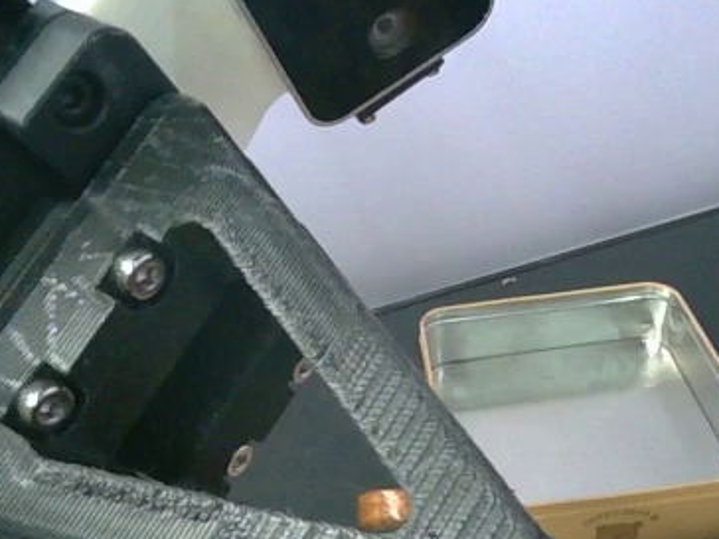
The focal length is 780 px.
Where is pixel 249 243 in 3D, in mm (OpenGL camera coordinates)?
(-15, 3, -105)

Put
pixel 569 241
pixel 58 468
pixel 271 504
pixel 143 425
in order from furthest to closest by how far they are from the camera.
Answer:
1. pixel 569 241
2. pixel 271 504
3. pixel 143 425
4. pixel 58 468

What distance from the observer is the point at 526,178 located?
2.341 ft

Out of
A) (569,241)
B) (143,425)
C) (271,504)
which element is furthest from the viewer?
(569,241)

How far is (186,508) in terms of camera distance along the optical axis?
95mm

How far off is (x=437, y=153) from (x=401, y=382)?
587 millimetres

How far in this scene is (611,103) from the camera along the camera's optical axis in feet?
2.301

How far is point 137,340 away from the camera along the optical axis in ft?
0.362

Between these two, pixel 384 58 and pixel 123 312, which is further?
pixel 384 58

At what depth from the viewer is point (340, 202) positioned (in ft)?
2.182

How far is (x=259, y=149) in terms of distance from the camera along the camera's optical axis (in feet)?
2.028

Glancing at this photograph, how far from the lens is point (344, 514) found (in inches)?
18.83

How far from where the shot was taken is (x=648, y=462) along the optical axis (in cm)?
47.8

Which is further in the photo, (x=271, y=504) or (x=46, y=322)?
(x=271, y=504)

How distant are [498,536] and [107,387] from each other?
5.8 cm

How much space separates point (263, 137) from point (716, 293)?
382mm

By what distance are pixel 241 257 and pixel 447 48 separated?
0.073m

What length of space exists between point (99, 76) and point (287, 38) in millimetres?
42

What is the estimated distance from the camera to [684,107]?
28.78 inches

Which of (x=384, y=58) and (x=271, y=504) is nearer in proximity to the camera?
(x=384, y=58)

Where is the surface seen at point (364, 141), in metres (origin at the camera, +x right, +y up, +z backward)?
(0.005, 0.103, -0.643)

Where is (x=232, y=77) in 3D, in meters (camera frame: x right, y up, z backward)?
(-0.024, 0.036, -0.149)

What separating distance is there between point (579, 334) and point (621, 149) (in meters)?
0.246
